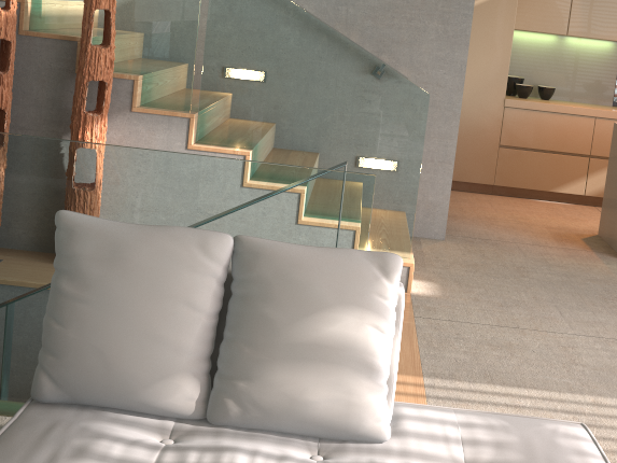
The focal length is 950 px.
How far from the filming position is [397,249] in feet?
17.7

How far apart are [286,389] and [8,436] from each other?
2.24ft

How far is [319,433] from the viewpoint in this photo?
256cm

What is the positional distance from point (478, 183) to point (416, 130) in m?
3.62

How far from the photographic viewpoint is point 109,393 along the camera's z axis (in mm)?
2574

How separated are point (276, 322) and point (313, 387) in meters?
0.19

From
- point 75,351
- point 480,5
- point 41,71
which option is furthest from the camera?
point 480,5

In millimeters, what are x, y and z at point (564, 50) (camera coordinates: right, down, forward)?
(2474, -1743, 8939)

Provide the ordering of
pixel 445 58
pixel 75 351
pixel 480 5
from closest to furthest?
pixel 75 351
pixel 445 58
pixel 480 5

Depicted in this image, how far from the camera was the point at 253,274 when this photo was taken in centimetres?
259

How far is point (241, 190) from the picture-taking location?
10.5 feet

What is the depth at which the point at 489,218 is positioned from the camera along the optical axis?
7646 millimetres

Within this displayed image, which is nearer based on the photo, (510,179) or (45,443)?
(45,443)

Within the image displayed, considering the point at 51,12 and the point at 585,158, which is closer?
the point at 51,12

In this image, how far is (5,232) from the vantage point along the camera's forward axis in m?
3.29

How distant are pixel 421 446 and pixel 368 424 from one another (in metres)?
0.16

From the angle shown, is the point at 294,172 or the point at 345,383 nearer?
the point at 345,383

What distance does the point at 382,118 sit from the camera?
5.23 meters

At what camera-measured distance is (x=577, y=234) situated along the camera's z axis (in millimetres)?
7381

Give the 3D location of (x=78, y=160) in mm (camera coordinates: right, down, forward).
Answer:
(-765, -238, 3218)

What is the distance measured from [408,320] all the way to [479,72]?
415 centimetres

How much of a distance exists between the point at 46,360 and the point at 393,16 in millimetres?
4397

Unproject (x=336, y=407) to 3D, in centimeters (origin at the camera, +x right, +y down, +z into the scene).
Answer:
(7, 45, 253)
